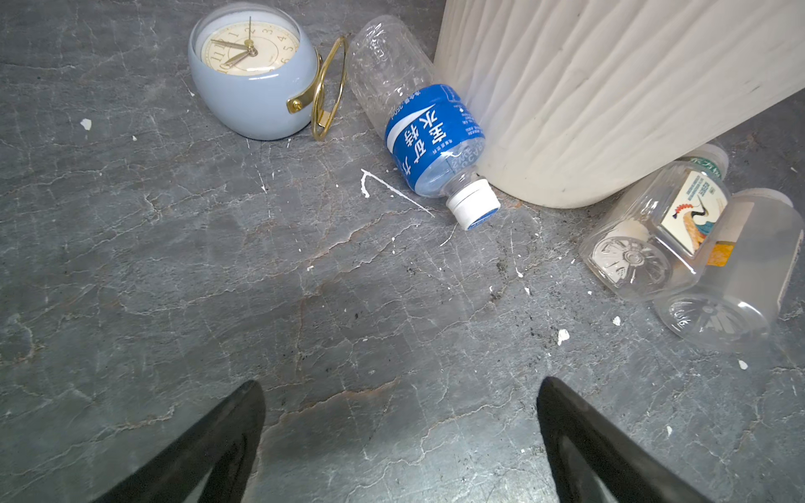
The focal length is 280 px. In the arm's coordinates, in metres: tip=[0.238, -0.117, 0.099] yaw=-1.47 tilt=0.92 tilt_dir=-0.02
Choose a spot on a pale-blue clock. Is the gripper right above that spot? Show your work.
Pale-blue clock: at (257, 73)
Where the gripper would land: (376, 392)
Error right in the image ≈ -0.091 m
Error up in the image ≈ 0.177 m
Image right, in the arm's axes = (cos(yaw), sin(yaw)) = (cos(-1.47), sin(-1.47)) = (0.101, -0.995)
Image up, in the arm's axes = (-sin(yaw), cos(yaw)) = (0.995, 0.101)
Move = error right × image right + error up × image up = -0.091 × (0.101, -0.995) + 0.177 × (0.995, 0.101) = (0.167, 0.108) m
New position = tip + move = (0.238, -0.117) + (0.167, 0.108) = (0.405, -0.009) m
Distance to move = √(0.167² + 0.108²) = 0.199 m
Lined up (within 0.02 m)? 0.199 ≥ 0.02, so no
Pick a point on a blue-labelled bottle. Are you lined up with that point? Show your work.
Blue-labelled bottle: at (431, 139)
Where the gripper would land: (376, 392)
Error right in the image ≈ 0.025 m
Error up in the image ≈ 0.136 m
Image right, in the arm's axes = (cos(yaw), sin(yaw)) = (cos(-1.47), sin(-1.47)) = (0.101, -0.995)
Image up, in the arm's axes = (-sin(yaw), cos(yaw)) = (0.995, 0.101)
Move = error right × image right + error up × image up = 0.025 × (0.101, -0.995) + 0.136 × (0.995, 0.101) = (0.138, -0.011) m
New position = tip + move = (0.238, -0.117) + (0.138, -0.011) = (0.376, -0.128) m
Distance to move = √(0.138² + (-0.011)²) = 0.138 m
Lined up (within 0.02 m)? 0.138 ≥ 0.02, so no
